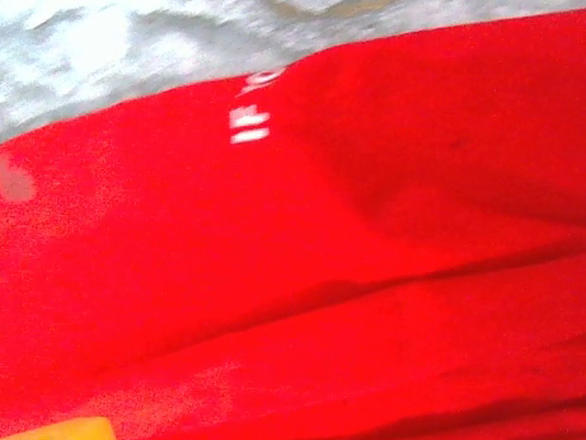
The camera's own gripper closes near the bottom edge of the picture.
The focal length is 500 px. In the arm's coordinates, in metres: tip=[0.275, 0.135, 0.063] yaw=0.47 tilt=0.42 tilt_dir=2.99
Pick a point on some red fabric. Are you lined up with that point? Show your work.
Red fabric: pixel (359, 323)
Going straight down, the gripper lands at: (411, 357)
Offset right in the picture ≈ -0.016 m
Offset up in the picture ≈ 0.007 m
Picture right, in the arm's axes = (cos(yaw), sin(yaw)) = (cos(0.47), sin(0.47)) = (0.892, 0.453)
Picture up, in the arm's axes = (-sin(yaw), cos(yaw)) = (-0.453, 0.892)
Move = offset right × picture right + offset up × picture up = -0.016 × (0.892, 0.453) + 0.007 × (-0.453, 0.892) = (-0.017, -0.001) m
Target = tip + move = (0.275, 0.135) + (-0.017, -0.001) = (0.258, 0.134) m
Length of the move = √((-0.017)² + (-0.001)²) = 0.017 m
Lined up (within 0.02 m)? 0.017 < 0.02, so yes
